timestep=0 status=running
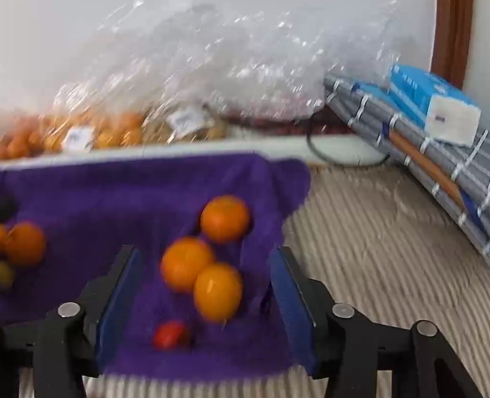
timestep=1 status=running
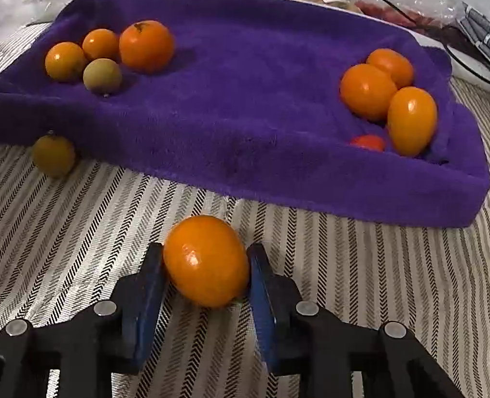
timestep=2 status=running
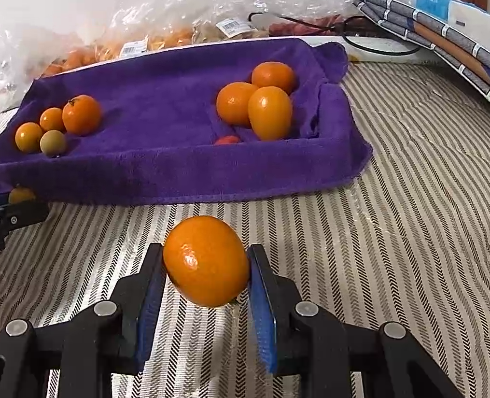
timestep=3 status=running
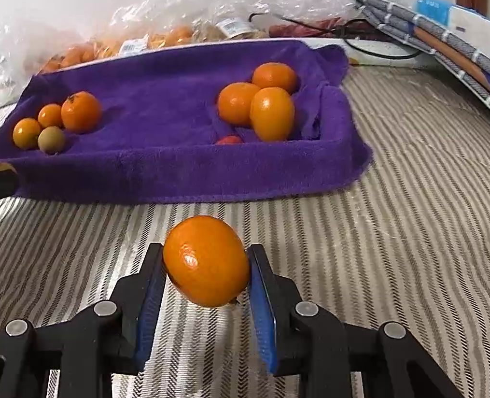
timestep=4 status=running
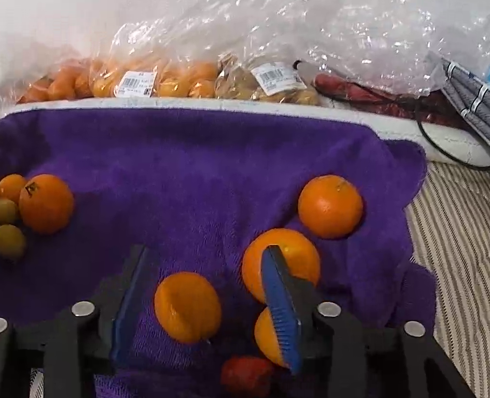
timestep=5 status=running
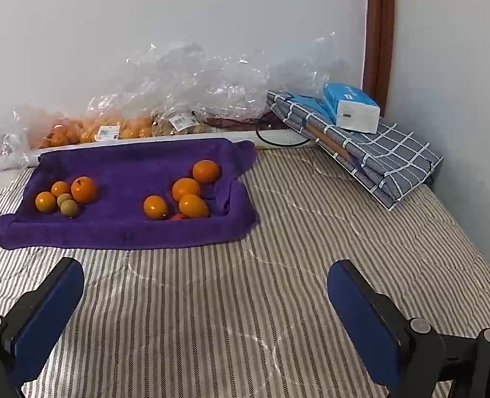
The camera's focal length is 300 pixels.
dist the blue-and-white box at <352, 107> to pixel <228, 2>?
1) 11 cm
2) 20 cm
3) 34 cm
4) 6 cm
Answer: 3
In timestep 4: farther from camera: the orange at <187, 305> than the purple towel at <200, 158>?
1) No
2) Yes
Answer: 1
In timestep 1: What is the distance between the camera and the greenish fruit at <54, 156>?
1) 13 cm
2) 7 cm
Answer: 1
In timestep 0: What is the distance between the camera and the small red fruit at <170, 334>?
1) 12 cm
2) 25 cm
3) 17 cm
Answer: 3
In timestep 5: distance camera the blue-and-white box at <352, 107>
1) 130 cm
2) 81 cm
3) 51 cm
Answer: 3
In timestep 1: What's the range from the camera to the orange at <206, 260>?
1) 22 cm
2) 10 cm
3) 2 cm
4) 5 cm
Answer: 2
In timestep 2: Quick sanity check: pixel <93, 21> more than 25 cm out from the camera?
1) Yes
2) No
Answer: 1
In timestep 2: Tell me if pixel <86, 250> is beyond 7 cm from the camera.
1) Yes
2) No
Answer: 1
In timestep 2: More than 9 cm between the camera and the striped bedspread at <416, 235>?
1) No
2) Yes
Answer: 2
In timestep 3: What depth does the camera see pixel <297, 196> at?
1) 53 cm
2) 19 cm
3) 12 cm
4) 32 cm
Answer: 2
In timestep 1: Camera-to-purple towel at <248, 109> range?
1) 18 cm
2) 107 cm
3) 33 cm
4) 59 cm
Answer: 1
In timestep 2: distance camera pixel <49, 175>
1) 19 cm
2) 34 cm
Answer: 1
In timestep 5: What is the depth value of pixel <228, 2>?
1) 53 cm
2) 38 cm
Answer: 1
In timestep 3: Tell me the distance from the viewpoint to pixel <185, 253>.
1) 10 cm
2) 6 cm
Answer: 1
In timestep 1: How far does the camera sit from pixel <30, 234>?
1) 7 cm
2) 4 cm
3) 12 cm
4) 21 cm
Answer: 3
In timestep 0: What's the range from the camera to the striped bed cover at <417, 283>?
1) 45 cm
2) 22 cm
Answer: 2
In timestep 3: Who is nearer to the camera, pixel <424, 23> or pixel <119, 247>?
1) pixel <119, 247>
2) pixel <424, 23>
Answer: 1
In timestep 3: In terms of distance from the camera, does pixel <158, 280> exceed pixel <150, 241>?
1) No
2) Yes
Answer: 1
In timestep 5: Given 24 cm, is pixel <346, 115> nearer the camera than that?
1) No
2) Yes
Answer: 1
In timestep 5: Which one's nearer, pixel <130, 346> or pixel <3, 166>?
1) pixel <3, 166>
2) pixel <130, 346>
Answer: 2
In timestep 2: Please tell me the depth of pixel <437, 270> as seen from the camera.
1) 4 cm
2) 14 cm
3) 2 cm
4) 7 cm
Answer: 2
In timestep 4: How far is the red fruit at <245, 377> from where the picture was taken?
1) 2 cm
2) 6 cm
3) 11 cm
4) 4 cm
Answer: 3
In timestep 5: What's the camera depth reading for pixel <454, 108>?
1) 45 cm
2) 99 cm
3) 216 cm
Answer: 1
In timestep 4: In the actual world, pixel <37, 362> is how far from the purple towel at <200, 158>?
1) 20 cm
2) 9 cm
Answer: 1
